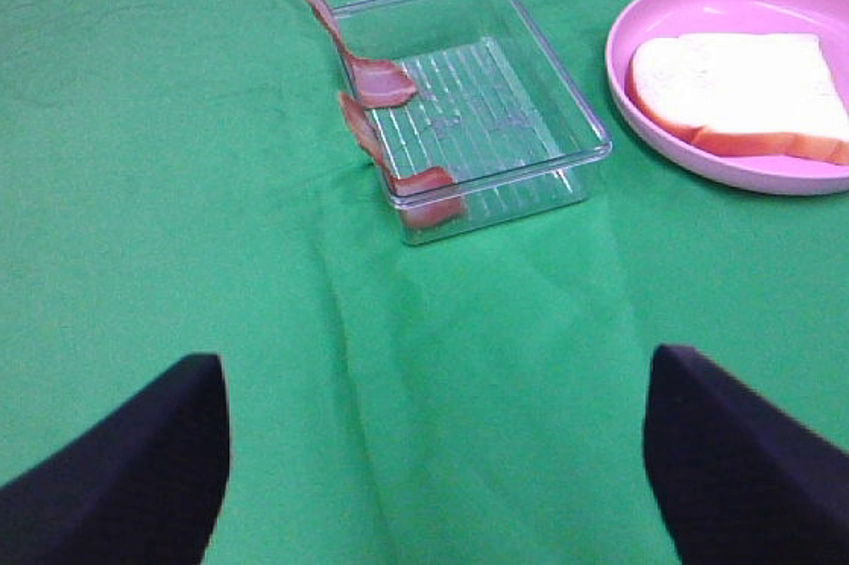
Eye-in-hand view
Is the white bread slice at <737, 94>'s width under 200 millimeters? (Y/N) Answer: Y
